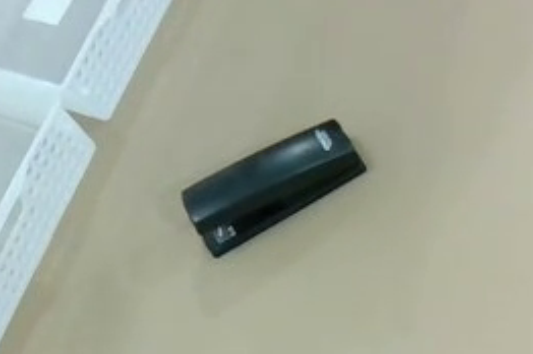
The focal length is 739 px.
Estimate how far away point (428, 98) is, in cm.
47.0
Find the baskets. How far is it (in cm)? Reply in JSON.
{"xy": [16, 234], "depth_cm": 53.1}
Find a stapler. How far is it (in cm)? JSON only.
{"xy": [273, 189], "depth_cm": 45.8}
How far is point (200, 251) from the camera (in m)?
0.51
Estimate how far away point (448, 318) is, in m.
0.41
